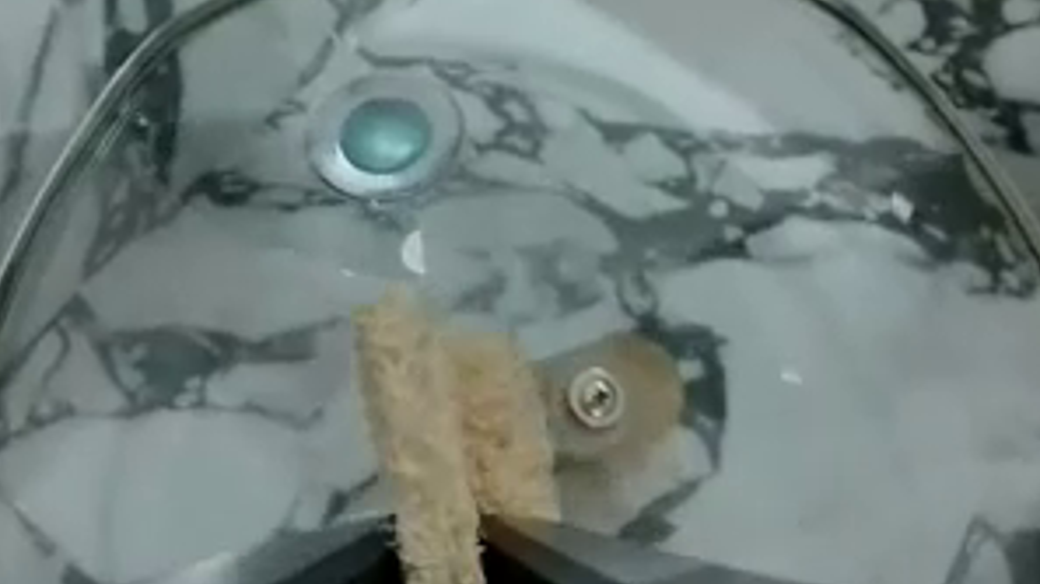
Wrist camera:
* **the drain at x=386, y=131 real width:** 59 mm
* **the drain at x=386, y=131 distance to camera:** 200 mm
